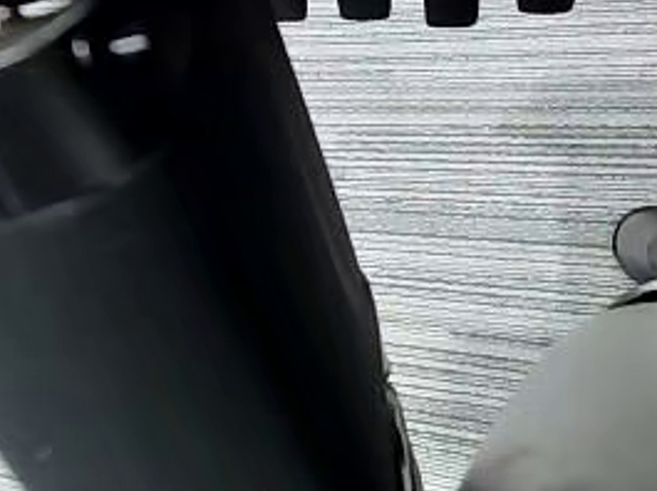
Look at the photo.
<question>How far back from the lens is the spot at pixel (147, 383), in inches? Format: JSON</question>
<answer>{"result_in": 2.5}</answer>
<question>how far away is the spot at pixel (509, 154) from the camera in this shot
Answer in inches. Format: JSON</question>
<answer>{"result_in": 25.2}</answer>
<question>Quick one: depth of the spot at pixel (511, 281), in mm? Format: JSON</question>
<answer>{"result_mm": 634}</answer>
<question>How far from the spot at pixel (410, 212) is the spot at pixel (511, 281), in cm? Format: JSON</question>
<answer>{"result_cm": 11.3}</answer>
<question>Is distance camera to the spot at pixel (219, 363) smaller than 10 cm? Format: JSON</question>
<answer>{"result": true}</answer>
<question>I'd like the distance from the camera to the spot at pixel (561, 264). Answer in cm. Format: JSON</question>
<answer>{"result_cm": 61.6}</answer>
